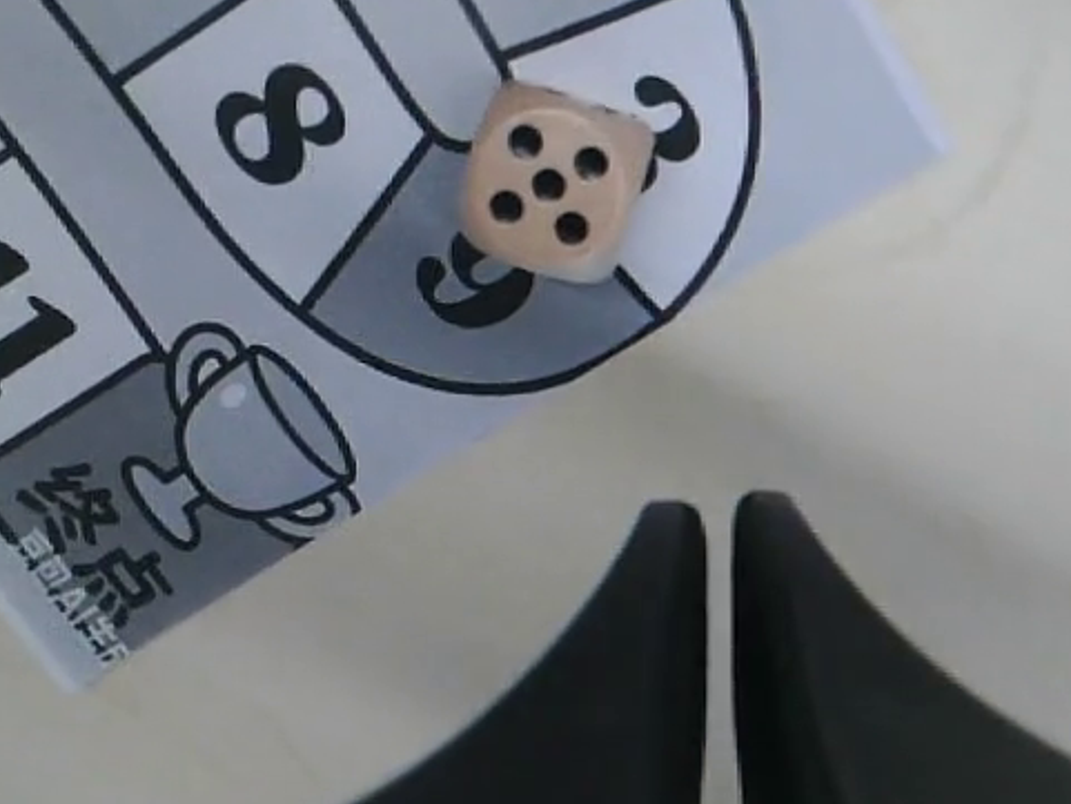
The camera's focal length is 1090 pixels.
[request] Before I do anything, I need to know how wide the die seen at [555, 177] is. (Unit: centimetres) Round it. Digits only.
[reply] 3
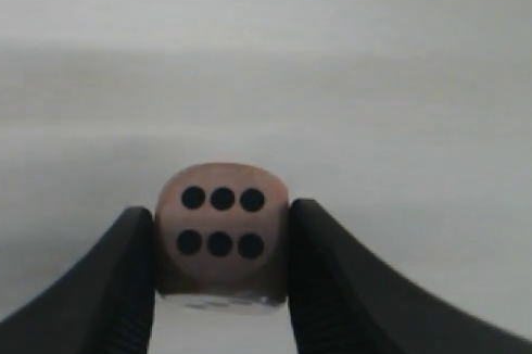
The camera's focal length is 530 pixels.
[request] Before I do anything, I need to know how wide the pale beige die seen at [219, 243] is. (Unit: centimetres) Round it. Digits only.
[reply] 3
